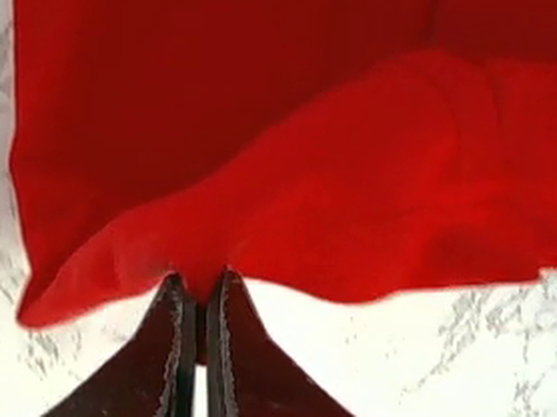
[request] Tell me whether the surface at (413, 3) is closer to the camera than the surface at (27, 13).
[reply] No
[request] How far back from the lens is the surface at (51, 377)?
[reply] About 0.299 m
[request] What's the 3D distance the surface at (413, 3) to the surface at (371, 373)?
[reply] About 0.171 m
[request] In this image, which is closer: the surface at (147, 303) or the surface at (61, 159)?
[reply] The surface at (61, 159)
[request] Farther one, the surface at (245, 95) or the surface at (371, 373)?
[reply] The surface at (371, 373)
